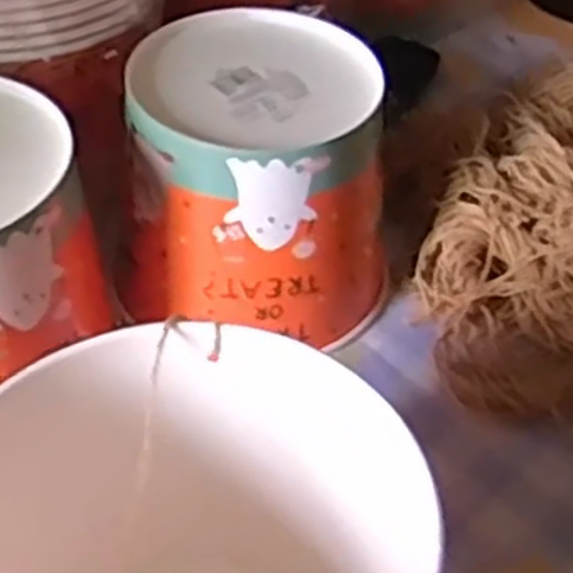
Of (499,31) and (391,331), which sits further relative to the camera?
(499,31)

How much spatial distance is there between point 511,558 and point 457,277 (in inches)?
6.23

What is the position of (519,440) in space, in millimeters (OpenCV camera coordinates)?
(120, 79, 525)

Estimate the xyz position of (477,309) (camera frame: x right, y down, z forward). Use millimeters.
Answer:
(109, 13, 573)

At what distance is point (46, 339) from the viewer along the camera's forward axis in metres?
0.465

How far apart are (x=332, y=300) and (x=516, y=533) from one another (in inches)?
5.79

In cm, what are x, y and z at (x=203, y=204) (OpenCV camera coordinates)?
(-4.0, -4.0, 48.8)

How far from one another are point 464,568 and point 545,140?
0.255m

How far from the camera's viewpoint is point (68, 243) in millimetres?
465

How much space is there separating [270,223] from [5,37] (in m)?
0.162

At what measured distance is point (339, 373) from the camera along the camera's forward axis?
1.212 feet

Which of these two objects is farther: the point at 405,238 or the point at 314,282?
the point at 405,238

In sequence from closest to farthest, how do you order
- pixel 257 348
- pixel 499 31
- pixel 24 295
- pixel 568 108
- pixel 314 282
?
pixel 257 348, pixel 24 295, pixel 314 282, pixel 568 108, pixel 499 31

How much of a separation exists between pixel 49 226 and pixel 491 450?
24.6 cm

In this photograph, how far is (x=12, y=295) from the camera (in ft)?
1.441

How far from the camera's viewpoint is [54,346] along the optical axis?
473 millimetres

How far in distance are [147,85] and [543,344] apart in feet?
0.840

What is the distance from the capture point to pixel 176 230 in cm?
50.1

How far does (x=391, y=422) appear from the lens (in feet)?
1.172

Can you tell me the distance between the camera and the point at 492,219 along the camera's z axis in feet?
1.859

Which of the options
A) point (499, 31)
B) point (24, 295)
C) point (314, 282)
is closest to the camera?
point (24, 295)

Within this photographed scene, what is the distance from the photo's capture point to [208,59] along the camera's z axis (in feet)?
1.728

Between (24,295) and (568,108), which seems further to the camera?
(568,108)
